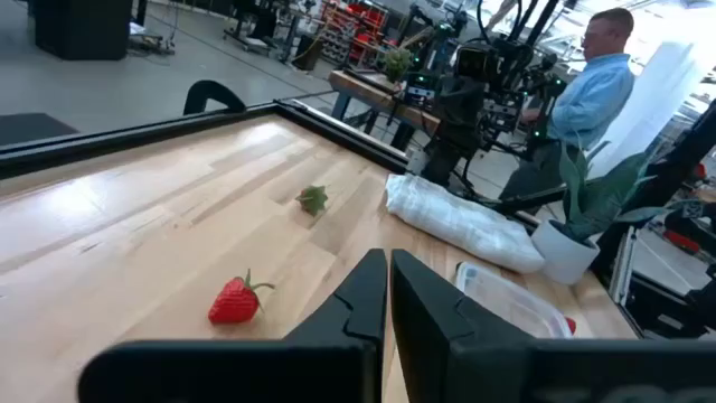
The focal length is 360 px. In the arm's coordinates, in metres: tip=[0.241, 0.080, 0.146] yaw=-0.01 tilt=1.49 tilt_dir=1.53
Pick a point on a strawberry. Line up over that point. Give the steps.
Strawberry: at (235, 307)
Going straight down, the gripper lands: below the picture
Offset right in the picture ~ -0.050 m
Offset up in the picture ~ 0.122 m
Picture right, in the arm's axes = (cos(yaw), sin(yaw)) = (cos(-0.01), sin(-0.01)) = (1.000, -0.010)
Picture up, in the arm's axes = (-sin(yaw), cos(yaw)) = (0.010, 1.000)
Move = offset right * picture right + offset up * picture up = -0.050 * (1.000, -0.010) + 0.122 * (0.010, 1.000) = (-0.049, 0.122) m
Target = tip + move = (0.241, 0.080) + (-0.049, 0.122) = (0.192, 0.202) m
Distance to move = sqrt((-0.049)**2 + 0.122**2) = 0.131 m
Already lined up (within 0.02 m)? 0.131 >= 0.02, so no
